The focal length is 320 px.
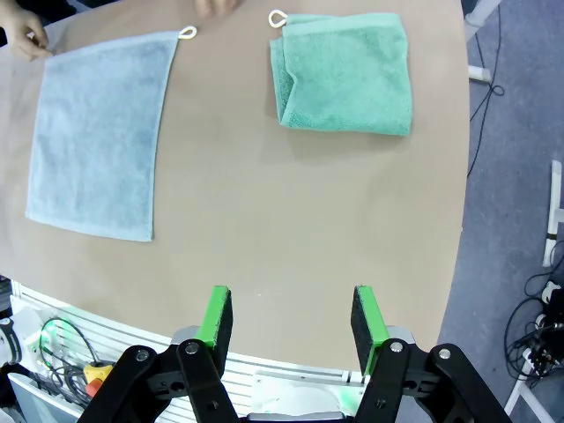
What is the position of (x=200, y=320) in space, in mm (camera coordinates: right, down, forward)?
(-131, 163, 475)

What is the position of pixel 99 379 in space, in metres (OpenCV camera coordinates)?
(-0.453, 0.399, 0.620)

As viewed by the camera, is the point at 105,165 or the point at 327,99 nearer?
the point at 327,99

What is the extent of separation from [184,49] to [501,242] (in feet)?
4.728

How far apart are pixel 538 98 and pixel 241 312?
1.622m

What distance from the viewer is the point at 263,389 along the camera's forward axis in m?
0.606

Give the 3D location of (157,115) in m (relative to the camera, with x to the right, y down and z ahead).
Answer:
(-0.196, -0.159, 0.453)

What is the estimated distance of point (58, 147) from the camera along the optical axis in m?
0.492

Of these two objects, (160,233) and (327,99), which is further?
(160,233)

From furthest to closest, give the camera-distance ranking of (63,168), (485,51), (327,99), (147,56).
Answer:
1. (485,51)
2. (63,168)
3. (147,56)
4. (327,99)

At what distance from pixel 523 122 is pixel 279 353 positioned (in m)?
1.475

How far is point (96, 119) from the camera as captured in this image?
47.3cm

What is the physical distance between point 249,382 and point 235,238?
0.367 meters

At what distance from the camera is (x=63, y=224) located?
503 millimetres

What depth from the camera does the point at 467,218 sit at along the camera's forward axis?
123.5 cm

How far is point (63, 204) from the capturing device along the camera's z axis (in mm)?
499

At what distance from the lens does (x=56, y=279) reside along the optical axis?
52.0 cm

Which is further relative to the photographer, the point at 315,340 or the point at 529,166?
the point at 529,166

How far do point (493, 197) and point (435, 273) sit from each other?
1089 mm

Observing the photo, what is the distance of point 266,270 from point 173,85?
0.316 metres

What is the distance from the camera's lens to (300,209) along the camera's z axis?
43.2cm

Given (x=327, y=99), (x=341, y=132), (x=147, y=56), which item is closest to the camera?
(x=327, y=99)

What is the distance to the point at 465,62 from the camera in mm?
375
